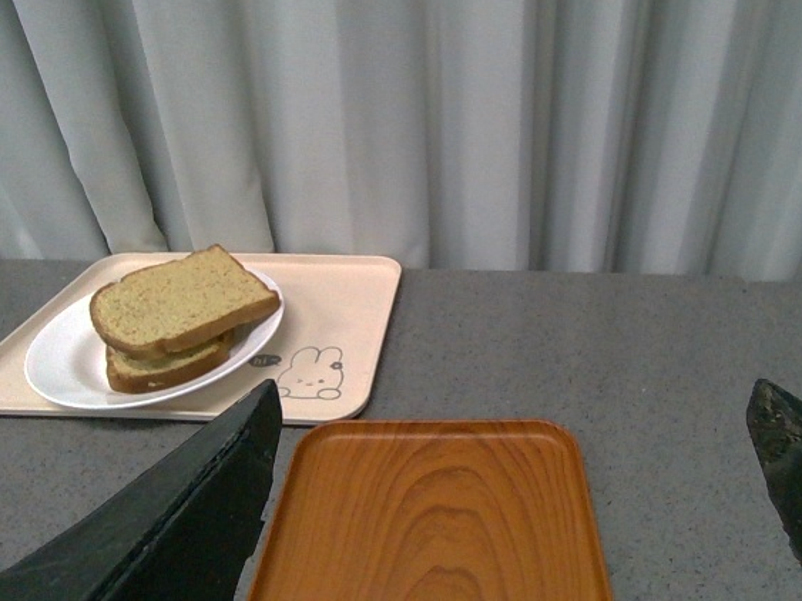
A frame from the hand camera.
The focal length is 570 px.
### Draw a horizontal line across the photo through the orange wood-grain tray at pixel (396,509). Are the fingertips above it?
Yes.

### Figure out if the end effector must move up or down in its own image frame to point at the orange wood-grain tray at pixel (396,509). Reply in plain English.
Looks like down.

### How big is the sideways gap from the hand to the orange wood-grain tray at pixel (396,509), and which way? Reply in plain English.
Approximately 5.0 centimeters left.

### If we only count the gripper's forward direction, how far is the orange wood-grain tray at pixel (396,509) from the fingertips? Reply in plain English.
18.3 centimeters along the approach axis.

